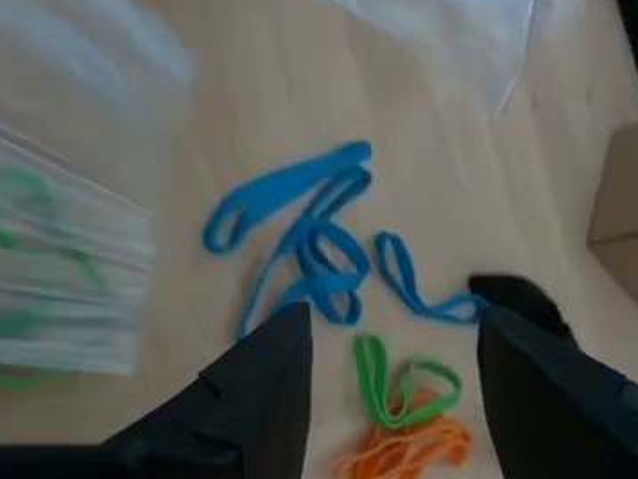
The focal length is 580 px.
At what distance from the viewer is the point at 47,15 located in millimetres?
188

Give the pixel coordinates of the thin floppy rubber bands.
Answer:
(327, 255)

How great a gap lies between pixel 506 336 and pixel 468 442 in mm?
181

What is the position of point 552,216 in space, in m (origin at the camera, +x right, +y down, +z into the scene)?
(0.137, -0.014, 0.338)

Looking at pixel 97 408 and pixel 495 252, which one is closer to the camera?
pixel 97 408

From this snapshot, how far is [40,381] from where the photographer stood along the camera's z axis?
169 millimetres

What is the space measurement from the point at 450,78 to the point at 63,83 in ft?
0.64

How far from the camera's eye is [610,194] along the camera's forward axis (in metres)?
0.36

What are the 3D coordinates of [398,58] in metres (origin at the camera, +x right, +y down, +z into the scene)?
(0.039, -0.088, 0.283)

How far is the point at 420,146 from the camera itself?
28.1 centimetres

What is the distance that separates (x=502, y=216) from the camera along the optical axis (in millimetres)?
310

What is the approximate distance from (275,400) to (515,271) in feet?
0.84

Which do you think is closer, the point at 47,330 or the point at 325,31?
the point at 47,330

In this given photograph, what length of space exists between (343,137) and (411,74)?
62mm

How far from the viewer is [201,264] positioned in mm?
204

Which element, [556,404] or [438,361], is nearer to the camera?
[556,404]

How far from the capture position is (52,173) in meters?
0.18

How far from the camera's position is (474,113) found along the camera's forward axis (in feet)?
1.02
